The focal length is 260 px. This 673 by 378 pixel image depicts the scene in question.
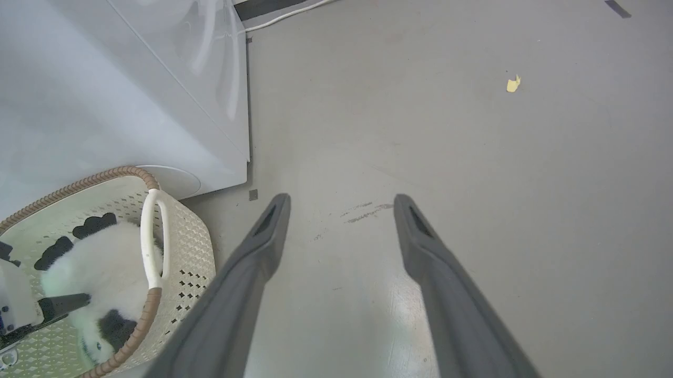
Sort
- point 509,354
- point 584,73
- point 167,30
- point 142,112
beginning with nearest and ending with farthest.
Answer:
point 509,354
point 142,112
point 167,30
point 584,73

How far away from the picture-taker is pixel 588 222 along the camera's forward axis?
345mm

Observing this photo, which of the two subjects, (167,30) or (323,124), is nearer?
(167,30)

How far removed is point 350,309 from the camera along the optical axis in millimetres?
349

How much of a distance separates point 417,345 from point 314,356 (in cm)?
13.3

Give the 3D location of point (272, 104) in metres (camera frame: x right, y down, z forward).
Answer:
(-0.129, -0.170, 0.539)

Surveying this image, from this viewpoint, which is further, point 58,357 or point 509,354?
point 58,357

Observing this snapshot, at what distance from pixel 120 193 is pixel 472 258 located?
0.499 metres

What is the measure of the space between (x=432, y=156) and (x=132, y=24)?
1.383 feet

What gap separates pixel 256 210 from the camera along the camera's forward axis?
1.418ft

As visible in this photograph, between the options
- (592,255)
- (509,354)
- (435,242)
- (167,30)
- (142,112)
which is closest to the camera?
(509,354)

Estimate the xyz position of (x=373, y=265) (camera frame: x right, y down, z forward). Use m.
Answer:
(0.057, 0.117, 0.370)

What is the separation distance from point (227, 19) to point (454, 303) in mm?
685

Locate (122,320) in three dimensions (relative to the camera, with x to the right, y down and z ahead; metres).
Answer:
(-0.249, 0.161, 0.291)

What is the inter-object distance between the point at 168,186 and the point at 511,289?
50.4 centimetres

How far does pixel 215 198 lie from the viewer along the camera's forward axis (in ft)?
1.510

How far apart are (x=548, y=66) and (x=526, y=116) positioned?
131 mm

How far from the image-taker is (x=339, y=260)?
381 mm

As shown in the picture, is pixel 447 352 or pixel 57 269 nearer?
pixel 447 352

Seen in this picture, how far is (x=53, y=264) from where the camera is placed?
0.305 m

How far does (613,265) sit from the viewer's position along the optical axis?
0.316m

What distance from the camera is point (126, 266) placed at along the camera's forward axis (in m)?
0.324

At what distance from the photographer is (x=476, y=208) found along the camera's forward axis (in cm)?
38.2
